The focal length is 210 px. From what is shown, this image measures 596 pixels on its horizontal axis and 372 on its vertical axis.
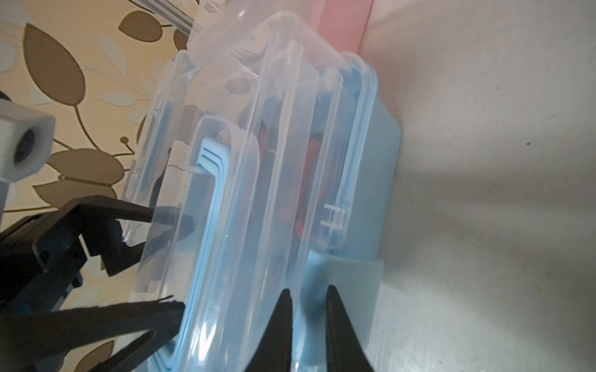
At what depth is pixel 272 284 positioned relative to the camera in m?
0.104

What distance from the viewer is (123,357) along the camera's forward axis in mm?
123

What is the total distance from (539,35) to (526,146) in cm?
6.5

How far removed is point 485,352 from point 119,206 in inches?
11.47

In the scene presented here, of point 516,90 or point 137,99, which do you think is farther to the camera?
point 137,99

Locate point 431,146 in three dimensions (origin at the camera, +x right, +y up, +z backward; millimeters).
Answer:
(95, 25, -151)

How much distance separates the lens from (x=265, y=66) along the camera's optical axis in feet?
0.323

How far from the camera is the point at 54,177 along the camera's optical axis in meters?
0.499

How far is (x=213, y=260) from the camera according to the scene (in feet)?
0.330

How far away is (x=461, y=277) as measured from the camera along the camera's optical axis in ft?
0.416

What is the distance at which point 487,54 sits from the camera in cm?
13.9

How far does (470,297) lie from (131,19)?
865mm

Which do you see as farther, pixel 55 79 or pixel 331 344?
pixel 55 79

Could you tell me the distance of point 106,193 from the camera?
0.563 m

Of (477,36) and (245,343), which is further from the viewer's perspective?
(477,36)

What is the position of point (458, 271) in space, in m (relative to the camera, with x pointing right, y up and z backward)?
(0.098, -0.050, -0.128)

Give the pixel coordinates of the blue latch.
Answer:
(351, 273)

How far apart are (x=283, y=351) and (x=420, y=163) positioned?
144mm
